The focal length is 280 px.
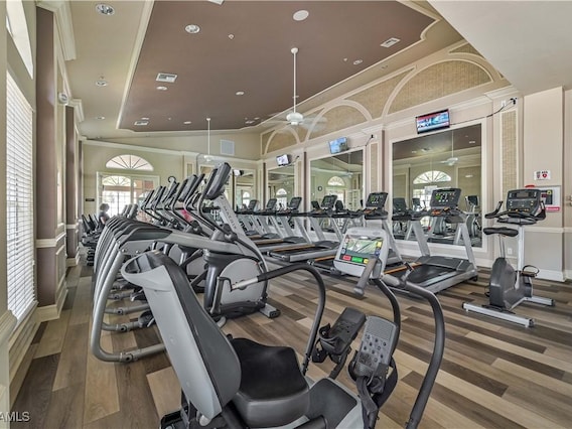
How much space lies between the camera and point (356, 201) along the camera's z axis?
7.97 m

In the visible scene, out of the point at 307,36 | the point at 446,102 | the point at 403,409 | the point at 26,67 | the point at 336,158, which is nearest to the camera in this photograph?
the point at 403,409

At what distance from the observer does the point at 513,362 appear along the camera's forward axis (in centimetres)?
215

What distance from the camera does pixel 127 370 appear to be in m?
2.04

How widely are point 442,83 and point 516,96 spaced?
137 cm

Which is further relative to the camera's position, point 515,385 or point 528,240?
point 528,240

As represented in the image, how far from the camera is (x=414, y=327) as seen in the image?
273cm

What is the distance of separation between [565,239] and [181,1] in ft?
21.5

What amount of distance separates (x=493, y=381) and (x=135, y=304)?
141 inches

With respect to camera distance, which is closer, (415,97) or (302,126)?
(415,97)

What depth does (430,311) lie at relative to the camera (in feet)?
10.3

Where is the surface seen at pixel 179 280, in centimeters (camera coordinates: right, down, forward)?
(-33, 21, 89)

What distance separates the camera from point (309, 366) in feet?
6.90

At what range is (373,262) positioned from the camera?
1122mm

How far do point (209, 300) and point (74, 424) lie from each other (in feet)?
4.54

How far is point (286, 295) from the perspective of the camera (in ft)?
12.3

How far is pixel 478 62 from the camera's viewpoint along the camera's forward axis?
5.30 m

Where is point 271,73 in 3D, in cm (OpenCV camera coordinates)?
(-31, -293, 590)

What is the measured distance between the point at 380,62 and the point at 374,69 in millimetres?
341

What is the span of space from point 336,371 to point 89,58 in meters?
6.02

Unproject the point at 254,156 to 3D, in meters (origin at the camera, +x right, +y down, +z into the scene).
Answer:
(-1.34, -2.44, 11.96)

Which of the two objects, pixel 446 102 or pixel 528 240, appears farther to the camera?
pixel 446 102

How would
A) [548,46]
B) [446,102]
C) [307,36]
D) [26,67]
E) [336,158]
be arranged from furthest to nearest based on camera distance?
[336,158]
[446,102]
[307,36]
[548,46]
[26,67]
